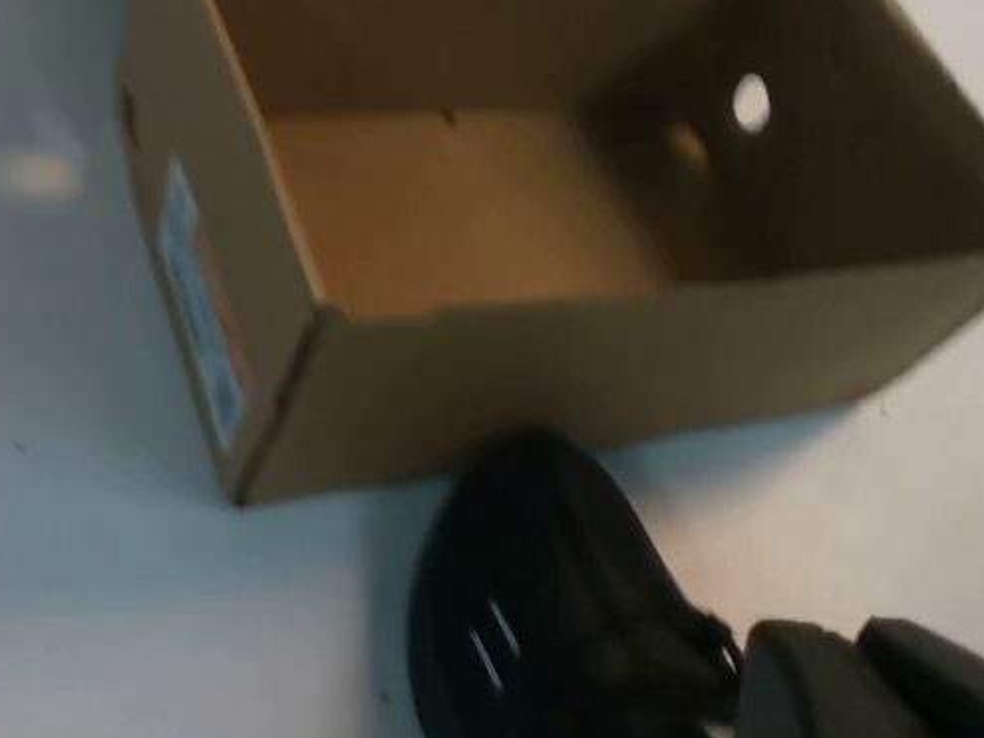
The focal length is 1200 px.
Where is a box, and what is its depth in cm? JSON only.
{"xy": [613, 201], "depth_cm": 59.3}
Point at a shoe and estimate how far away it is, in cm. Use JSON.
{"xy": [577, 689], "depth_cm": 37.5}
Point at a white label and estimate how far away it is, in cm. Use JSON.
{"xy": [201, 305], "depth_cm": 43.9}
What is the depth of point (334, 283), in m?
0.515
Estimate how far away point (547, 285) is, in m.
0.550
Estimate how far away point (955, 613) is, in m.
0.520
